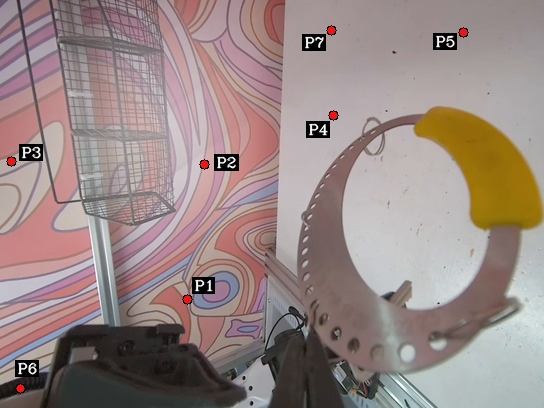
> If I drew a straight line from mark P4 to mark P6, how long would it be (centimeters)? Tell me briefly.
Best guess: 46.4 cm.
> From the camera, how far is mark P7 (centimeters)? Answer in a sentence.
It's 45.4 cm away.
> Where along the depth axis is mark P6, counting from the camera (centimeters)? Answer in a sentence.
It's 15.2 cm away.
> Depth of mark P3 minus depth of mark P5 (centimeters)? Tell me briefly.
Approximately 21.5 cm.
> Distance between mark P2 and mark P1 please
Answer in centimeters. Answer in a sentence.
I'd say 31.5 cm.
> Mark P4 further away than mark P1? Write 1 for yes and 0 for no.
0
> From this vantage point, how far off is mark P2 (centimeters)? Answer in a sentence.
Mark P2 sits about 63.6 cm away.
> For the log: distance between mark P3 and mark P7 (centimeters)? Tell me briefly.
Around 56.9 cm.
